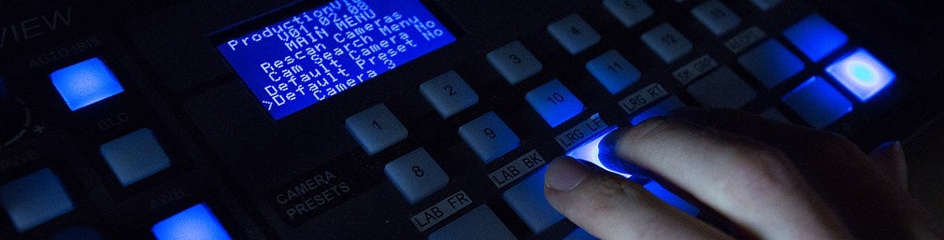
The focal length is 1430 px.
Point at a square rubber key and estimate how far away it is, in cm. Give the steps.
Pixel: (376, 129)
Edge pixels: (345, 124), (406, 133)
Size in the image = sqrt((406 - 345)**2 + (133 - 124)**2) = 62 px
Real size ~ 1.2 cm
Distance = focal length * real size / size in the image = 1430 * 1.2 / 62 = 27.7 cm
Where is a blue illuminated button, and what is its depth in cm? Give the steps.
Pixel: (818, 102)
Edge pixels: (784, 95), (851, 110)
Size in the image = sqrt((851 - 784)**2 + (110 - 95)**2) = 69 px
Real size ~ 1.5 cm
Distance = focal length * real size / size in the image = 1430 * 1.5 / 69 = 31.1 cm
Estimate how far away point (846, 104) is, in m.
0.32
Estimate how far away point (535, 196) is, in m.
0.28
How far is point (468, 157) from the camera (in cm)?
28.2
